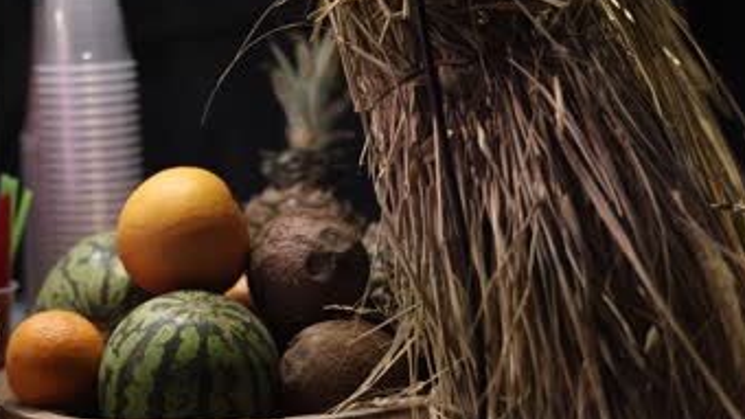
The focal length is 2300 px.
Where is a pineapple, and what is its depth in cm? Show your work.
Position in the image: (305, 139)
Edge pixels: (296, 211), (316, 38)
Size in pixels = sqrt((316 - 296)^2 + (211 - 38)^2) = 174 px
True size ≈ 19.1 cm
Distance = focal length * true size / size in pixels = 2300 * 19.1 / 174 = 252.5 cm
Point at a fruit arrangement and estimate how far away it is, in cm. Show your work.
Position in the image: (218, 288)
Edge pixels: (38, 406), (345, 165)
Size in pixels = sqrt((345 - 38)^2 + (406 - 165)^2) = 390 px
True size ≈ 29.4 cm
Distance = focal length * true size / size in pixels = 2300 * 29.4 / 390 = 173.4 cm
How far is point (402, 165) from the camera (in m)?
1.49
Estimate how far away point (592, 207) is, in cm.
143.0
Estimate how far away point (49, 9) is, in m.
2.08
